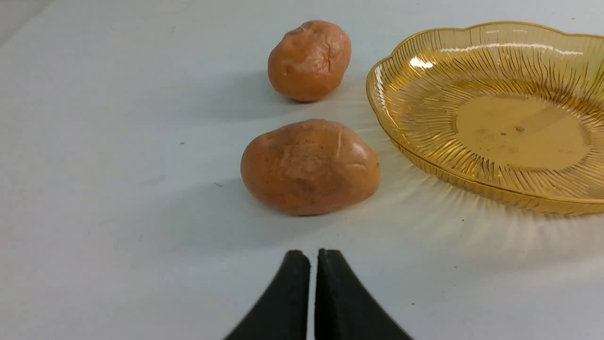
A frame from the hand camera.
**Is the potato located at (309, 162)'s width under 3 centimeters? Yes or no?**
no

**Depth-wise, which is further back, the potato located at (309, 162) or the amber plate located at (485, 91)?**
I think the amber plate.

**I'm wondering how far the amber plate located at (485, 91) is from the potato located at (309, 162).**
I'd say 21.0 centimeters.

